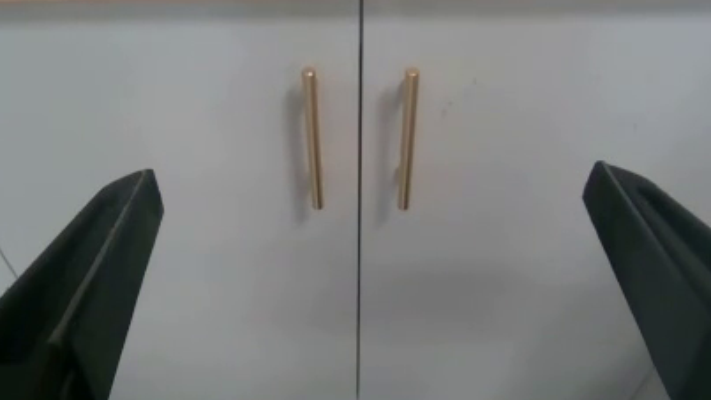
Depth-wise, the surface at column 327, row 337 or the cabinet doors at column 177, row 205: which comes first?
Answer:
The cabinet doors at column 177, row 205
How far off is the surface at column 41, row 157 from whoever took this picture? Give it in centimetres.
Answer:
48.1 centimetres
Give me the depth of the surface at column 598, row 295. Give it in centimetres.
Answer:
64.6 centimetres
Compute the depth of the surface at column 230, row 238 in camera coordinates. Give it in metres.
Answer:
0.556 metres
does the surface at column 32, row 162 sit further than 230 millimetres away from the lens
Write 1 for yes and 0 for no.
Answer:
1
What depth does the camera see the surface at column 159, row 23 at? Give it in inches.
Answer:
15.7 inches
